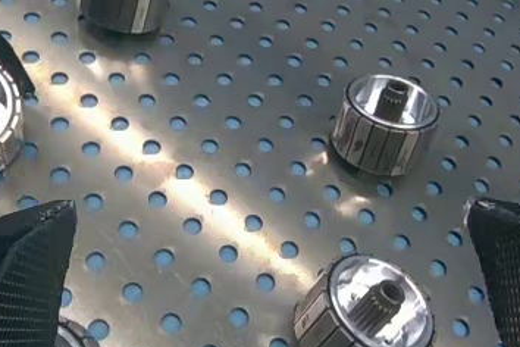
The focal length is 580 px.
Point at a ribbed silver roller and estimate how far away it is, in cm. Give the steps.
Position in the image: (387, 116)
Edge pixels: (369, 172), (402, 78)
Size in pixels = √((402 - 369)² + (172 - 78)²) = 100 px
Actual size ≈ 3.9 cm
Depth = focal length × actual size / size in pixels = 580 × 3.9 / 100 = 22.6 cm
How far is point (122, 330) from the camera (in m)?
0.179
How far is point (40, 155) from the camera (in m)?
0.206
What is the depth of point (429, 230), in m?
0.225
